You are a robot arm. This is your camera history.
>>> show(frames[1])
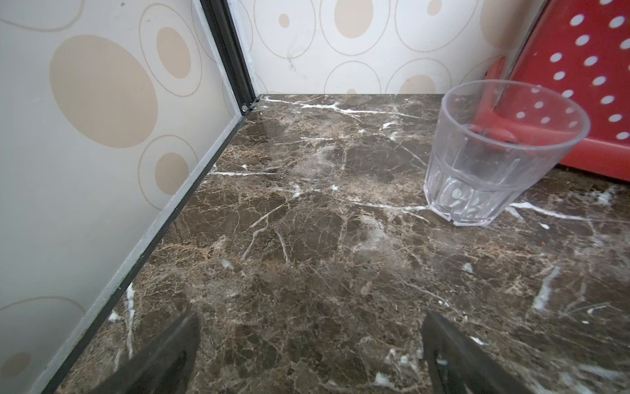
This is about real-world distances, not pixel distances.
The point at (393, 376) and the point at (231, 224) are 18.6 cm apart.
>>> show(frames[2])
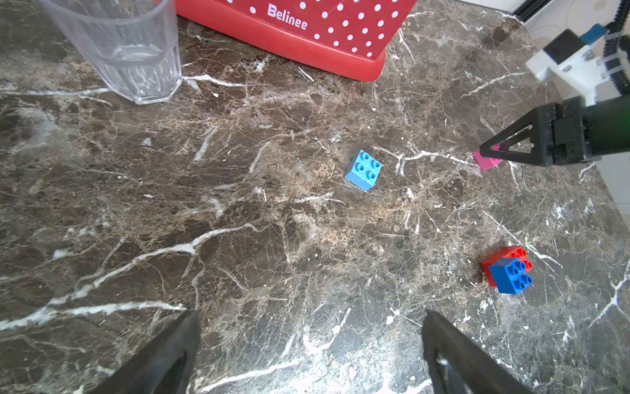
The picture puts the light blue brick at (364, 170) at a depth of 26.3 cm.
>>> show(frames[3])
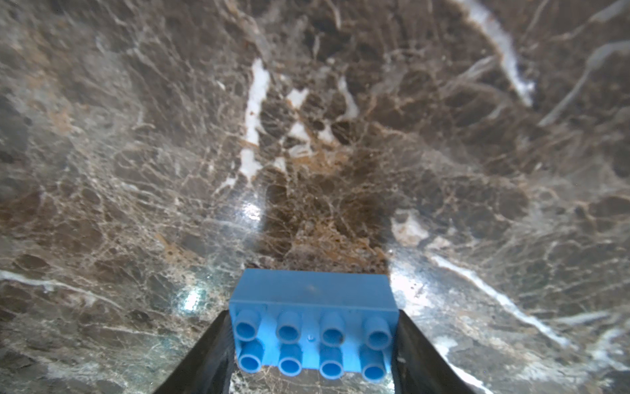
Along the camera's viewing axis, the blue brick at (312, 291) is 8.7 cm out.
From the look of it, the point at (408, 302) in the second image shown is 25.8 cm from the camera.
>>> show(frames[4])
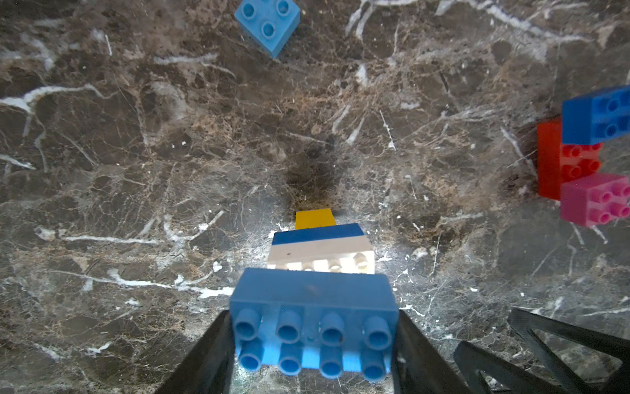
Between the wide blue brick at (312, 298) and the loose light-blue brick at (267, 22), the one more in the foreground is the wide blue brick.
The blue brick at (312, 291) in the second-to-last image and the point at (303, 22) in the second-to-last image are 8.7 cm apart.
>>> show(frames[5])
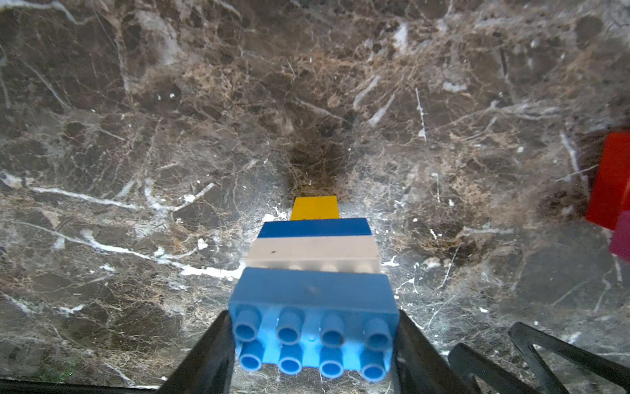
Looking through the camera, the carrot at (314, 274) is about 9.0 cm away.
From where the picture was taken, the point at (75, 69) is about 14.6 cm away.
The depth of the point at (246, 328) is 8.2 cm.
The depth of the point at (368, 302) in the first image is 17.5 cm.
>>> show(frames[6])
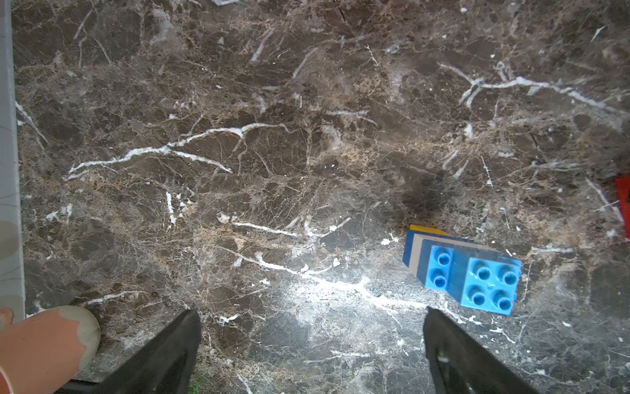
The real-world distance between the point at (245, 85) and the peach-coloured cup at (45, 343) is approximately 35.8 cm.
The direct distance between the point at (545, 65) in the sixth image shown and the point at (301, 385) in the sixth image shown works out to 44.8 cm.
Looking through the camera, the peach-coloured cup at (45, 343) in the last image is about 24.8 cm away.
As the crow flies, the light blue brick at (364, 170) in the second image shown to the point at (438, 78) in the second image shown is 25.7 cm.
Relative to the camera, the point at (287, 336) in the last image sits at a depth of 28.6 cm.
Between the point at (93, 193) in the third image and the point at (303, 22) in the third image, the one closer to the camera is the point at (303, 22) in the third image.
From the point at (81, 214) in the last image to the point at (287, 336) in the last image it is 31.5 cm.
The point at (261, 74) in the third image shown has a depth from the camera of 7.6 cm.
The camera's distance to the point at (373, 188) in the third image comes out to 8.7 cm.
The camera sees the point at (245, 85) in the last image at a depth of 26.9 cm.
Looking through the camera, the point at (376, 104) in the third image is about 7.7 cm away.
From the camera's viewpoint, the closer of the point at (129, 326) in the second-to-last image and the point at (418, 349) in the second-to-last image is the point at (418, 349) in the second-to-last image.
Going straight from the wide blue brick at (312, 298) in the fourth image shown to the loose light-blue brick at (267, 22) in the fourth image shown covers 16.0 cm.
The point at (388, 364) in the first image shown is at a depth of 14.9 cm.
